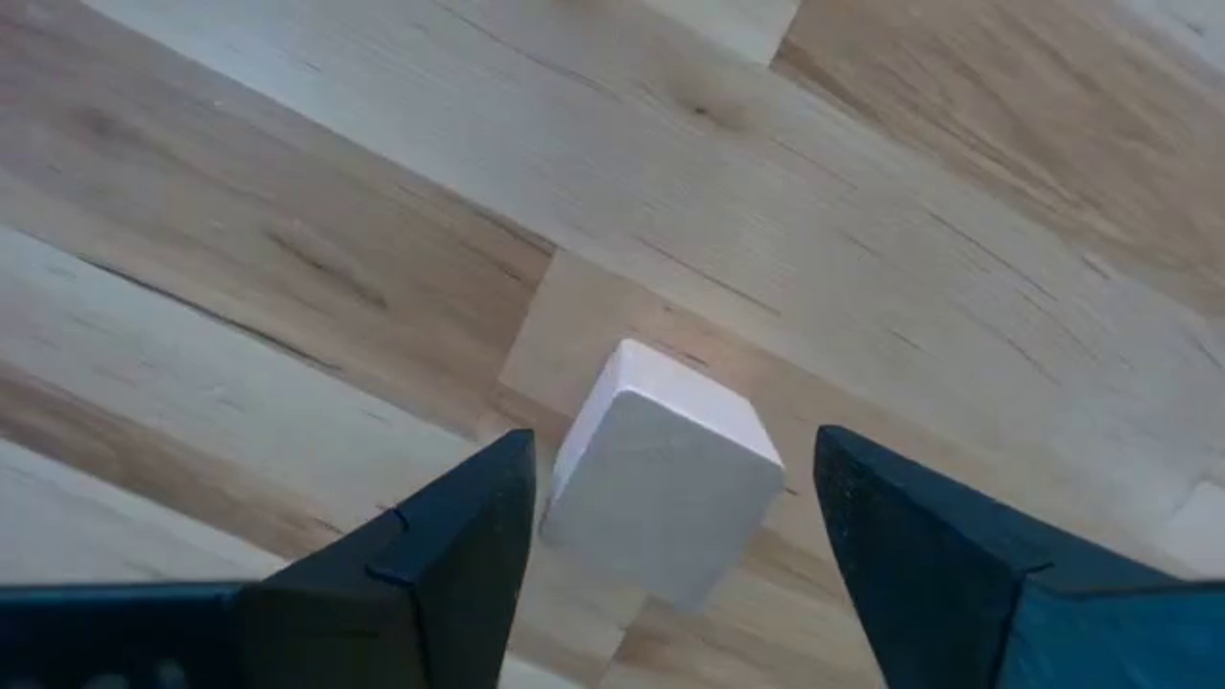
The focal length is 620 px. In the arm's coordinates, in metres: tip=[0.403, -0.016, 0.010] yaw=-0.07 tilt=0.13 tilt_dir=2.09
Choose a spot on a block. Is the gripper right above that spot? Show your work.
Block: pixel (670, 467)
Spot straight below the gripper: (684, 453)
Offset right in the picture ≈ -0.002 m
Offset up in the picture ≈ 0.003 m
Picture right, in the arm's axes = (cos(yaw), sin(yaw)) = (cos(-0.07), sin(-0.07)) = (0.998, -0.070)
Picture up, in the arm's axes = (-sin(yaw), cos(yaw)) = (0.070, 0.998)
Move = offset right · picture right + offset up · picture up = -0.002 · (0.998, -0.070) + 0.003 · (0.070, 0.998) = (-0.002, 0.003) m
New position = tip + move = (0.403, -0.016) + (-0.002, 0.003) = (0.401, -0.013) m
Distance to move = √((-0.002)² + 0.003²) = 0.004 m
Lined up (within 0.02 m)? 0.004 < 0.02, so yes
